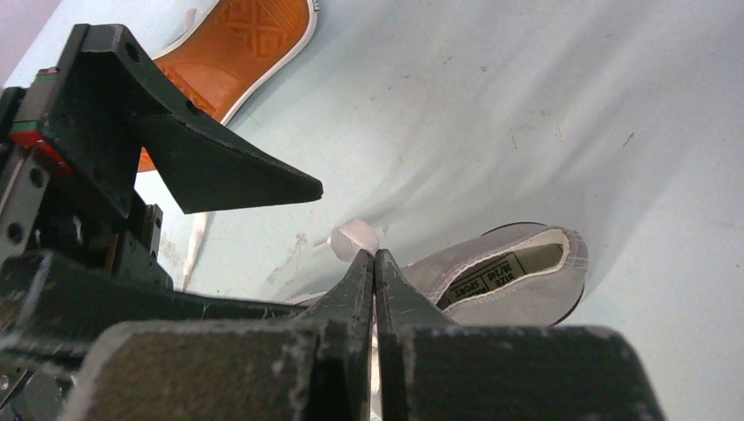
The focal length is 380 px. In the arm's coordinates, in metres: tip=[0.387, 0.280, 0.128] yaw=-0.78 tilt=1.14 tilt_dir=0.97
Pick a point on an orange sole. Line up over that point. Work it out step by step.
Orange sole: at (249, 32)
Where the gripper would land: (438, 273)
Offset right in the picture ≈ -0.125 m
Offset up in the picture ≈ 0.183 m
Picture right, in the arm's axes = (cos(yaw), sin(yaw)) = (cos(-0.78), sin(-0.78)) = (0.711, -0.703)
Picture up, in the arm's axes = (-sin(yaw), cos(yaw)) = (0.703, 0.711)
Move = offset right × picture right + offset up × picture up = -0.125 × (0.711, -0.703) + 0.183 × (0.703, 0.711) = (0.040, 0.218) m
New position = tip + move = (0.387, 0.280) + (0.040, 0.218) = (0.427, 0.498) m
Distance to move = √(0.040² + 0.218²) = 0.222 m
Lined up before moving (within 0.02 m)? 0.222 ≥ 0.02, so no
